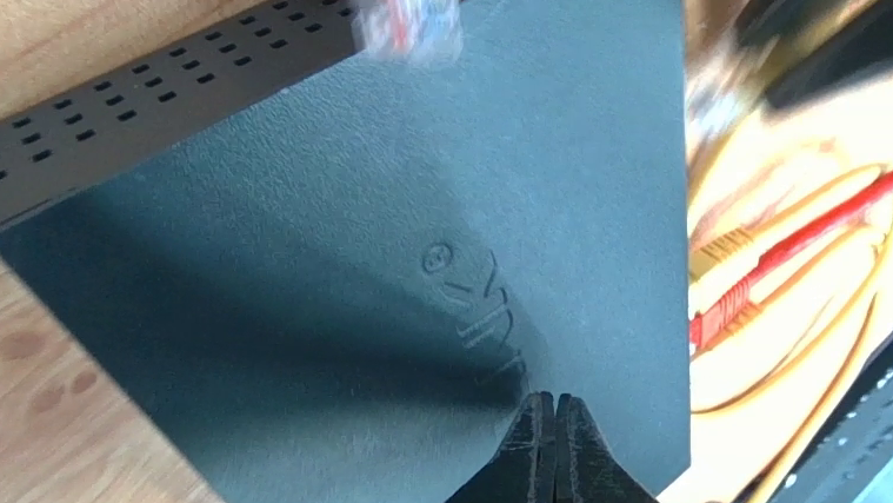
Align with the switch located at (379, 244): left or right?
Left.
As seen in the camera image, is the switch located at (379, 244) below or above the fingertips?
Above.
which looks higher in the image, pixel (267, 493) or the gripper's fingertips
The gripper's fingertips.
